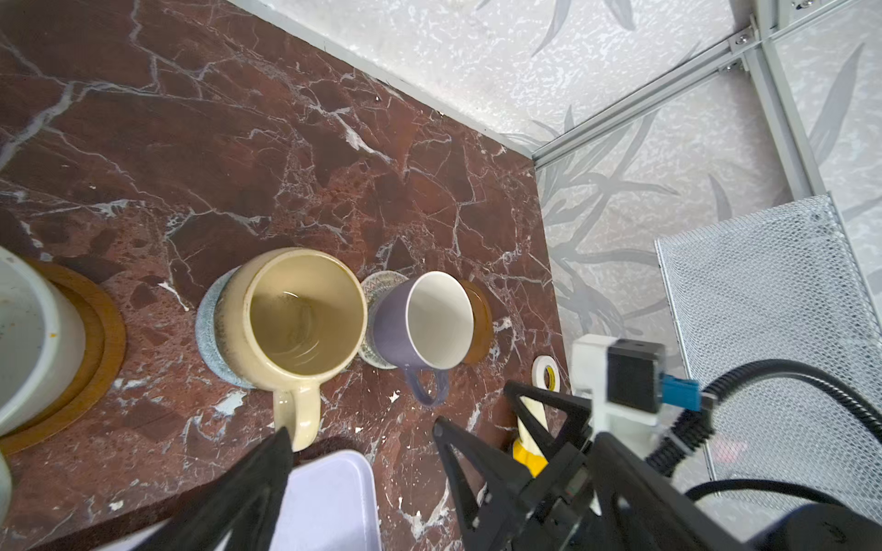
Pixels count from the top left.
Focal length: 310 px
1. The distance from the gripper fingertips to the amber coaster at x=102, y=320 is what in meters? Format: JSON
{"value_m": 0.253}
